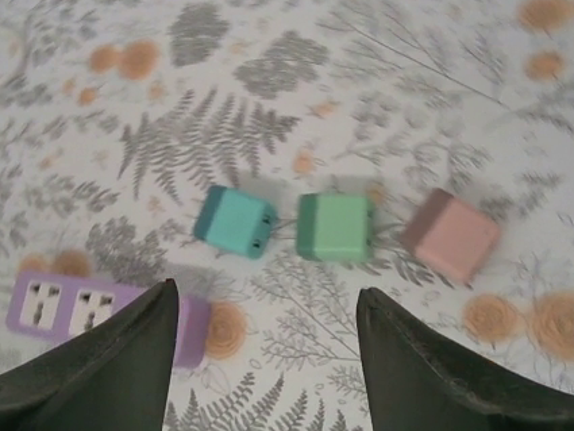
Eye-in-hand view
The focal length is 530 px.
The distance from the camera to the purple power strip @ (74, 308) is 37.9 cm.
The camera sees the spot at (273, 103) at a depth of 40.5 cm.
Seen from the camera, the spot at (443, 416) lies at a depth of 7.3 cm.
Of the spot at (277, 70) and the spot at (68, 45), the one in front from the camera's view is the spot at (277, 70).
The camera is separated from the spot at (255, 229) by 35.4 cm.
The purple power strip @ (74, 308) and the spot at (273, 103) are 21.1 cm apart.
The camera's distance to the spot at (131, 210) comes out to 42.4 cm.
